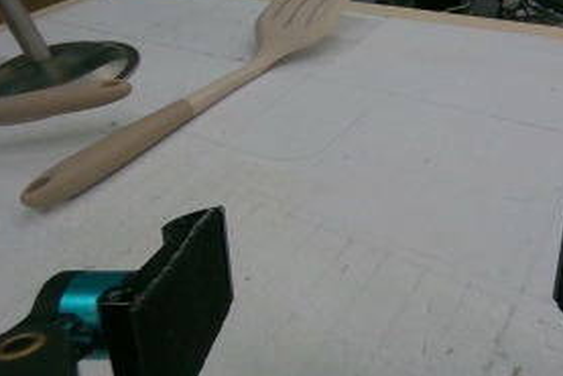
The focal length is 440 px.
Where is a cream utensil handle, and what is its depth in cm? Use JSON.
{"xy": [80, 171], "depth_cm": 25.3}
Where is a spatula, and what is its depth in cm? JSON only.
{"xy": [301, 15], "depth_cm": 36.6}
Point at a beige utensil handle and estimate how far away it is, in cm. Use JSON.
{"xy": [80, 96], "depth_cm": 28.5}
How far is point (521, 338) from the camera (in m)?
0.169
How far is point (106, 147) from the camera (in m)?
0.266
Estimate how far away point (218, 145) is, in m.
0.284
